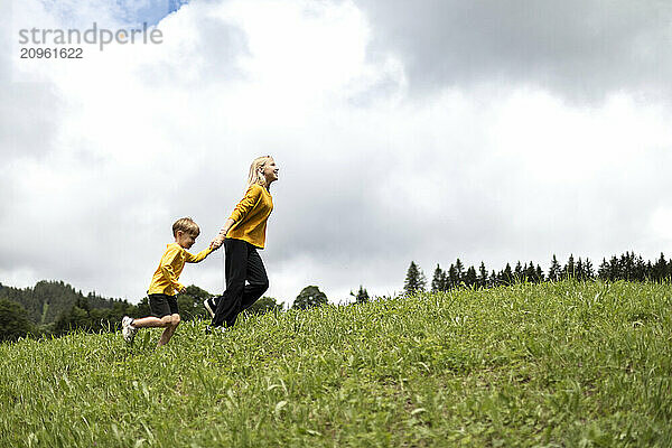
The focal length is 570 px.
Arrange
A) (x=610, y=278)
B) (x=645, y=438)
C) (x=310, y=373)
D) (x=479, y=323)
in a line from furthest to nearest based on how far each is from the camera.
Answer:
(x=610, y=278)
(x=479, y=323)
(x=310, y=373)
(x=645, y=438)

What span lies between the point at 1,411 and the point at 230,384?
3.40 m

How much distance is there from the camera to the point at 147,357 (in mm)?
8273

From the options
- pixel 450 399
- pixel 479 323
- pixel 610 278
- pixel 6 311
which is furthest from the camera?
pixel 6 311

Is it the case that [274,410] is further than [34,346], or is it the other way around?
[34,346]

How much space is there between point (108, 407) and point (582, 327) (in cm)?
551

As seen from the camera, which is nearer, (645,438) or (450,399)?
(645,438)

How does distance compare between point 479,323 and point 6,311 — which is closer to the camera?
point 479,323

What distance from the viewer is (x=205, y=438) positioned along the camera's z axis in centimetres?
500

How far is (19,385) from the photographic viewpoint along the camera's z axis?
827cm

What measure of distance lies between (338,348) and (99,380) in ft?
10.8

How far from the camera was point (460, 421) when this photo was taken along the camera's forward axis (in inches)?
189

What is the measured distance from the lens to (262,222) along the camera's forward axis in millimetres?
9578

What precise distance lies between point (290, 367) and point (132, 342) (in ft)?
13.1

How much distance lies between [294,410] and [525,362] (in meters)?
2.41

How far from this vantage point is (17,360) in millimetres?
10148

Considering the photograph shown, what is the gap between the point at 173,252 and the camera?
9.20 metres

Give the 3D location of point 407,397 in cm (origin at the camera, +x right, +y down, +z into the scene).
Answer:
(67, 162, 538)

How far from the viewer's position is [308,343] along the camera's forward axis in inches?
309

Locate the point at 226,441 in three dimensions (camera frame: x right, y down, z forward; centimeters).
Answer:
(-92, 184, 485)

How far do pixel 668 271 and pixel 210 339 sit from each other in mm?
7734

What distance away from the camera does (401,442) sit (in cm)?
462

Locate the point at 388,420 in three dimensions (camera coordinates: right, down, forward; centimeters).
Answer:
(45, 169, 495)
